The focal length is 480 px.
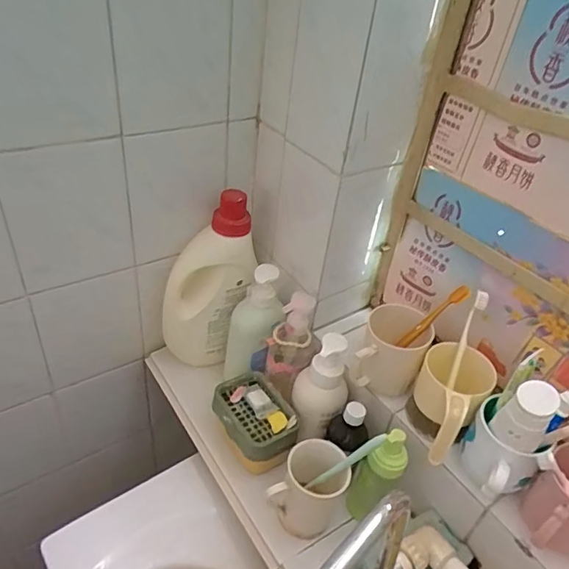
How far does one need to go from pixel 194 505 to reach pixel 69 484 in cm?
35.8

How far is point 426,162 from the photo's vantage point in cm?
62.9

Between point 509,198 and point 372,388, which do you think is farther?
point 372,388

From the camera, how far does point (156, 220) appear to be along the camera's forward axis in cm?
72.9

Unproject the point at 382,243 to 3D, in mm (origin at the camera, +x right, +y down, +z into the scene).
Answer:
(149, -62, 735)

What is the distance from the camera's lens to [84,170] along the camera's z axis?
612 millimetres

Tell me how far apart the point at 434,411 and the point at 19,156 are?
22.24 inches

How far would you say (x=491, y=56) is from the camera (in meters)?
0.528

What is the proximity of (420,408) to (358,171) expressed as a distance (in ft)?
0.997

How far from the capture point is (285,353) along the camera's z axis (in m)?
0.707

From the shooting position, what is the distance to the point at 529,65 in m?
0.497

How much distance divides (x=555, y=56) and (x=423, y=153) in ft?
0.600

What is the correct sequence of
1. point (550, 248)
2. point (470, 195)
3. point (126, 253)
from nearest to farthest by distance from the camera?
1. point (550, 248)
2. point (470, 195)
3. point (126, 253)

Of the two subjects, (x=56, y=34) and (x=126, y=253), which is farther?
(x=126, y=253)

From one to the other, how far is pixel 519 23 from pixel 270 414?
549 mm

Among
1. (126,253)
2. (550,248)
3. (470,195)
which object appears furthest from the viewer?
(126,253)

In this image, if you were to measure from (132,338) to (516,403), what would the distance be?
0.567 metres

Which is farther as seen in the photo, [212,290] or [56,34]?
[212,290]

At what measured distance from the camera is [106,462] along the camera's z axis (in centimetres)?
92.1

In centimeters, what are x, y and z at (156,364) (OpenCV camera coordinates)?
(-21.3, 13.3, 80.9)

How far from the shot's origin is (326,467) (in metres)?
0.609

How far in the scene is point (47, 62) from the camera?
0.631m

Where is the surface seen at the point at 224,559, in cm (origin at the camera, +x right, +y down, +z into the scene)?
(-7.8, 35.8, 63.2)
